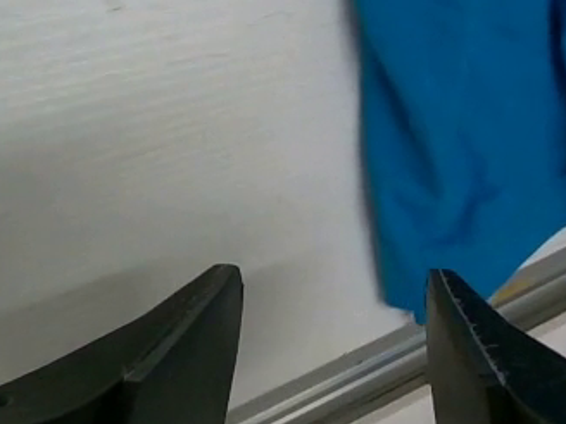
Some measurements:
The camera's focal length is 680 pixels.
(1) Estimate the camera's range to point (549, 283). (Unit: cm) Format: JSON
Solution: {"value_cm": 27.8}
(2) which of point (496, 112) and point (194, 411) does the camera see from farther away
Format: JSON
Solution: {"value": "point (496, 112)"}
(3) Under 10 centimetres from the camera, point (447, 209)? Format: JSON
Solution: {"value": false}
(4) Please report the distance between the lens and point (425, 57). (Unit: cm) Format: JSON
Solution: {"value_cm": 20.3}
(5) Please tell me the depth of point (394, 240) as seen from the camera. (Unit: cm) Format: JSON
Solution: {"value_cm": 22.7}
